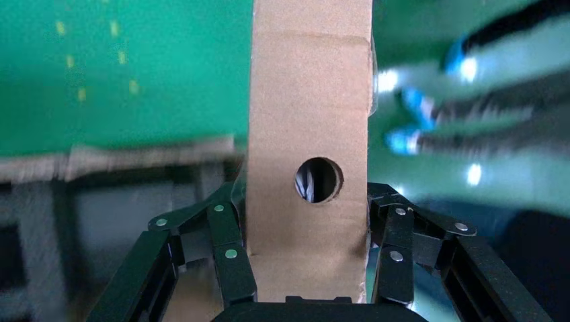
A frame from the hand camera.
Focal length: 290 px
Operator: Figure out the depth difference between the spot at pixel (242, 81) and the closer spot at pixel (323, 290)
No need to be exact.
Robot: approximately 18 inches
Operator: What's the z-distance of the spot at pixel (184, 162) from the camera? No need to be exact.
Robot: approximately 22 inches
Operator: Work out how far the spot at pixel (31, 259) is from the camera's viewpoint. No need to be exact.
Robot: approximately 19 inches
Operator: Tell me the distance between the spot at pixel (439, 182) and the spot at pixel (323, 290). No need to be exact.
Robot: approximately 62 inches
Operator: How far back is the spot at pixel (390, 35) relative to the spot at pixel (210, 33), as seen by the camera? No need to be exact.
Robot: approximately 36 inches
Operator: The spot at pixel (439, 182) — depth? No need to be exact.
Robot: approximately 59 inches
